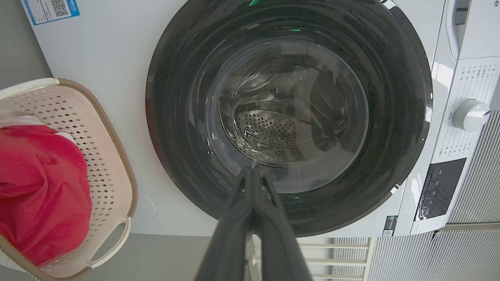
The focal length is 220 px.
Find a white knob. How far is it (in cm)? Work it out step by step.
Location: (470, 115)
Opposite edges: (456, 109), (486, 121)
Apparent size = √((486 - 456)² + (121 - 109)²) = 32 px
Real size ≈ 5.2 cm
Depth = focal length · real size / apparent size = 220 · 5.2 / 32 = 35.8 cm
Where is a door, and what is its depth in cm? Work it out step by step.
Location: (401, 124)
Opposite edges: (146, 105), (429, 105)
Apparent size = 429 - 146 = 283 px
Real size ≈ 43.4 cm
Depth = focal length · real size / apparent size = 220 · 43.4 / 283 = 33.7 cm
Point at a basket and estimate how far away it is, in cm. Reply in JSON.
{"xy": [120, 169], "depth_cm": 42.9}
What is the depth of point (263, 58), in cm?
35.9
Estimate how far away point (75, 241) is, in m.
0.330
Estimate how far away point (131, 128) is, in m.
0.420
